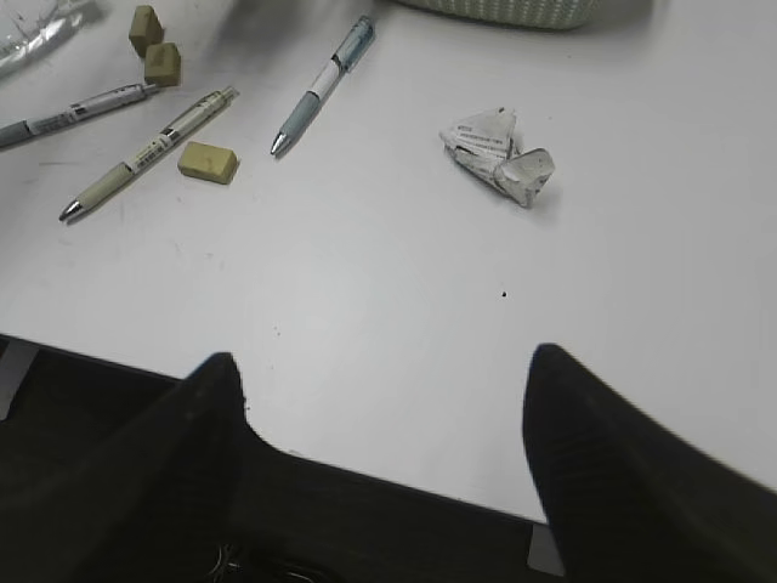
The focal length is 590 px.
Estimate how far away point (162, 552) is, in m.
0.081
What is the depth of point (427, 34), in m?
0.450
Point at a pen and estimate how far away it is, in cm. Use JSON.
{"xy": [359, 37], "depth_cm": 44.0}
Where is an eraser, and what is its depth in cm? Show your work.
Pixel: (206, 163)
Endpoints: (181, 156), (235, 169)
Size in the image = sqrt((235 - 181)^2 + (169 - 156)^2) = 56 px
Real size ≈ 3.6 cm
Distance from the camera = focal length * real size / size in the image = 590 * 3.6 / 56 = 37.9 cm
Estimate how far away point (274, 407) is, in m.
0.329
